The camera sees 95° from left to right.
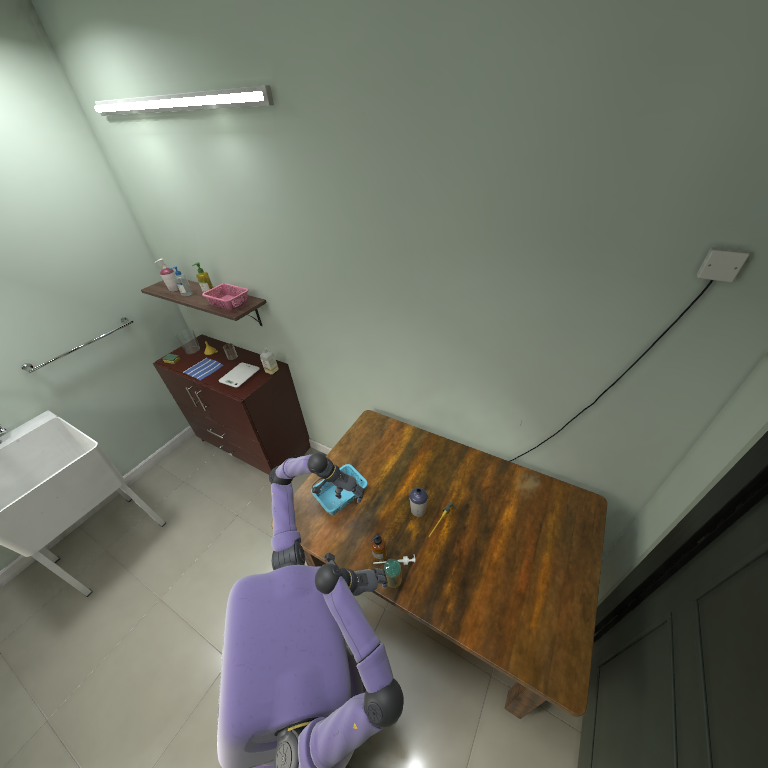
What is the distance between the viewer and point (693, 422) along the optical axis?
125.5 cm

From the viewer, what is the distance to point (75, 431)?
202.5 centimetres

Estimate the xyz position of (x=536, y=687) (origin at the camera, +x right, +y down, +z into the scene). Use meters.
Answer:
(0.487, 0.969, 1.111)

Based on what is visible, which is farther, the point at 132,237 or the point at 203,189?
the point at 132,237

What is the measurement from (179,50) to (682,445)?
8.275 feet

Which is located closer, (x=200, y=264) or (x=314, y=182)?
(x=314, y=182)

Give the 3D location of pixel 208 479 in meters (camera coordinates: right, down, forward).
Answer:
(-1.369, 0.745, 2.716)

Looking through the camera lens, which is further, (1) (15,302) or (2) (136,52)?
(1) (15,302)

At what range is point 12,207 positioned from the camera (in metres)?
1.772

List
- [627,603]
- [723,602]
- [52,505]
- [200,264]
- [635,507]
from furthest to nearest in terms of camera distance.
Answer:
[200,264] → [52,505] → [635,507] → [627,603] → [723,602]

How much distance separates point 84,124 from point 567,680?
132.49 inches

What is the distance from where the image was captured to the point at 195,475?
2752 mm

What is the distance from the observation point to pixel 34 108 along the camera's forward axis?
1.742m

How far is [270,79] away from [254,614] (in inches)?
72.49

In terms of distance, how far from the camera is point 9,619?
2038mm

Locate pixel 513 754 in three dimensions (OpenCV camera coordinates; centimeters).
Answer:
(56.5, 161.6, 151.8)

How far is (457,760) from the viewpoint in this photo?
151.4 cm

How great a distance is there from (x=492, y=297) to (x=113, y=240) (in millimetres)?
2343

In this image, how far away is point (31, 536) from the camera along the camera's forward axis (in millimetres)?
1748

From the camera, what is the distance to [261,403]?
7.376 ft

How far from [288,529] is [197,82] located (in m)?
1.855

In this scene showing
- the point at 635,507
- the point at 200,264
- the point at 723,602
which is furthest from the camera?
the point at 200,264

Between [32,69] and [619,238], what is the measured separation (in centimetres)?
274.1
